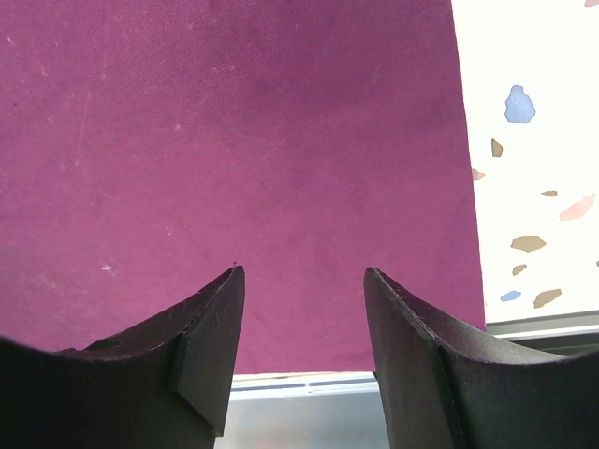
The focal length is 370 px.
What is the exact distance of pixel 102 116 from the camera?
19.0cm

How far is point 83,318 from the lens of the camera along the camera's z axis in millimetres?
348

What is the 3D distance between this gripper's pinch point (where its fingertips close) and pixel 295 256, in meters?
0.107

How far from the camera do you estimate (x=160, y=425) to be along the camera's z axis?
2.61 inches

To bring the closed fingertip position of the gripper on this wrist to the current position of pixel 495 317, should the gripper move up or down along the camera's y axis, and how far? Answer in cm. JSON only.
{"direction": "down", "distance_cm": 5.2}

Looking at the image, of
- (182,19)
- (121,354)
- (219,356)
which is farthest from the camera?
(182,19)

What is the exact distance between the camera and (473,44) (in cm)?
15.4

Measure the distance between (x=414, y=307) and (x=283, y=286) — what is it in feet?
0.627

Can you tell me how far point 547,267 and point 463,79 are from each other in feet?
0.507

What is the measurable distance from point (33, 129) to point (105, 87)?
5.7cm

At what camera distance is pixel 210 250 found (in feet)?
0.851

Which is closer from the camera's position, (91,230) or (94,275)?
(91,230)

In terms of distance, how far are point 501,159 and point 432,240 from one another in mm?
65

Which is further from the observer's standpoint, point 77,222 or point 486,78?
point 77,222

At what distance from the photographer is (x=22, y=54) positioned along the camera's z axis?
0.170 metres

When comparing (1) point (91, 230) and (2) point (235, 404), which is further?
(2) point (235, 404)

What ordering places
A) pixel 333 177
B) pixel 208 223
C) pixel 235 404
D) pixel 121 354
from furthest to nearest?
pixel 235 404 > pixel 208 223 > pixel 333 177 > pixel 121 354

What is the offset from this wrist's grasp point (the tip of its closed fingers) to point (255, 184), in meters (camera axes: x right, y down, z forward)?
(-0.029, -0.044, 0.065)

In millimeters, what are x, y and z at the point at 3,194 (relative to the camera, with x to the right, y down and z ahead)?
(-198, -24, 237)

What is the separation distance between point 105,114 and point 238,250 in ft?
0.378

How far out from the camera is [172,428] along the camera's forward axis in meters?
0.071

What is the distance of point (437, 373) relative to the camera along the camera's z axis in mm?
67

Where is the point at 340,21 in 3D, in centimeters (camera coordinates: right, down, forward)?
(1.4, -8.6, 15.0)

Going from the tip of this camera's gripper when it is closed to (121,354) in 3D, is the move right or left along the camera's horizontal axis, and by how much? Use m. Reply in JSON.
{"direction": "left", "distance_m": 0.031}

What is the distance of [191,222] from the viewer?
241 millimetres

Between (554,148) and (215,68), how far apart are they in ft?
0.562

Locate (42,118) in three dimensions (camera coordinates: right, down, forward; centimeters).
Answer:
(-14.1, -6.0, 19.4)
